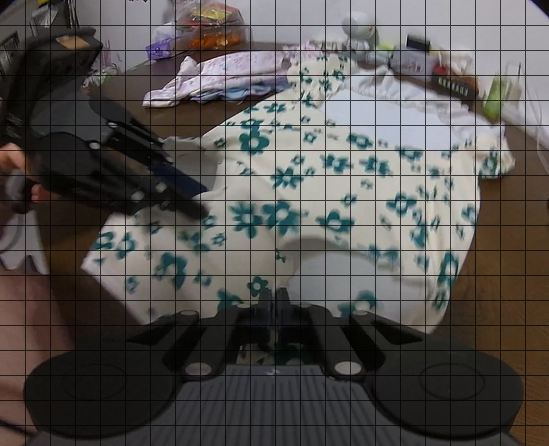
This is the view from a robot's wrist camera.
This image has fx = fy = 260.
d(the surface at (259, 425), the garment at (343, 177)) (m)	0.222
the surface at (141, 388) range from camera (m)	0.045
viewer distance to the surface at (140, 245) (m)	0.161
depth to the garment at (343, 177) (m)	0.231
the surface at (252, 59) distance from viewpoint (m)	0.367
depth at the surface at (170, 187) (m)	0.186
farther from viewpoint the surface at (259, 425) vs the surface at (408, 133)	surface at (408, 133)
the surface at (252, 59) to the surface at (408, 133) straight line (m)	0.288
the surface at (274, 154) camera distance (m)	0.261
